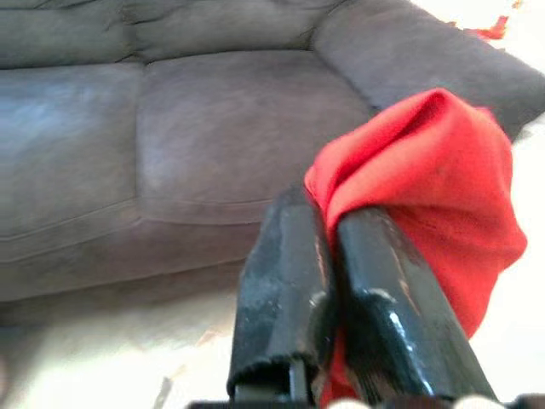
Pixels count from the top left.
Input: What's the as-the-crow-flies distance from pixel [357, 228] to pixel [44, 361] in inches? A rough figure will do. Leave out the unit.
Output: 36
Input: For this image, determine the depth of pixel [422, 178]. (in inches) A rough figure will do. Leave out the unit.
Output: 3
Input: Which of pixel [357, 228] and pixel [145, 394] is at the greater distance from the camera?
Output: pixel [145, 394]
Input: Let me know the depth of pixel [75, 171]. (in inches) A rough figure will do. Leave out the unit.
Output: 21
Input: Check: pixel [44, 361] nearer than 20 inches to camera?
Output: No.
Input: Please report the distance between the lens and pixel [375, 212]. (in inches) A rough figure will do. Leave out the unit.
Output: 3
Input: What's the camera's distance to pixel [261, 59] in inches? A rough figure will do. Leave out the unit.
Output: 33
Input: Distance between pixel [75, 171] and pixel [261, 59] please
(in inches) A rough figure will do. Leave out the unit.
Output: 20
